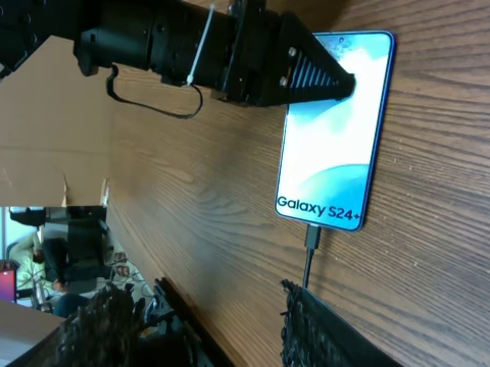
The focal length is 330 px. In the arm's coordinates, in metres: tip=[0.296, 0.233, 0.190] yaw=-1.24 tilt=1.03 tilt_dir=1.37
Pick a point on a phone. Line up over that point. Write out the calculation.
Phone: pixel (332, 127)
Spot straight below the gripper: (475, 241)
Error right in the picture ≈ -0.098 m
Error up in the picture ≈ 0.085 m
Picture right, in the arm's axes = (cos(yaw), sin(yaw)) = (cos(-1.24), sin(-1.24)) = (0.325, -0.946)
Picture up, in the arm's axes = (-sin(yaw), cos(yaw)) = (0.946, 0.325)
Move = error right × picture right + error up × picture up = -0.098 × (0.325, -0.946) + 0.085 × (0.946, 0.325) = (0.049, 0.120) m
New position = tip + move = (0.296, 0.233) + (0.049, 0.120) = (0.345, 0.353) m
Length of the move = √(0.049² + 0.120²) = 0.130 m
Already lined up (within 0.02 m)? 0.130 ≥ 0.02, so no
